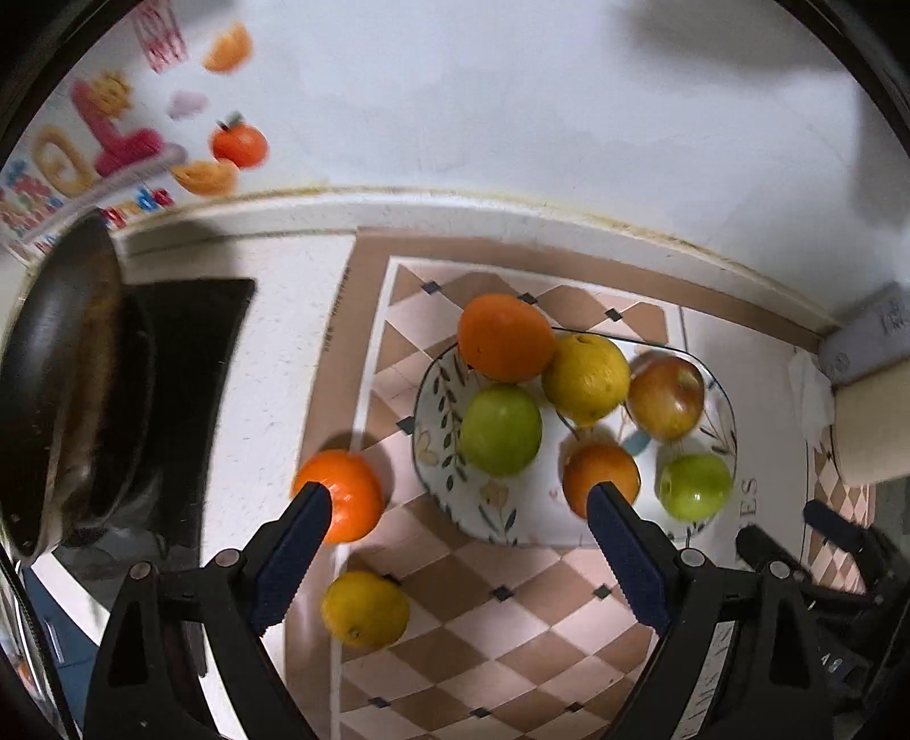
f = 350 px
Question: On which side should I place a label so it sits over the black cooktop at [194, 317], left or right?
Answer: left

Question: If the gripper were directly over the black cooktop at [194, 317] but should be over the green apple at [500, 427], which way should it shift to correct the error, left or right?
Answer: right

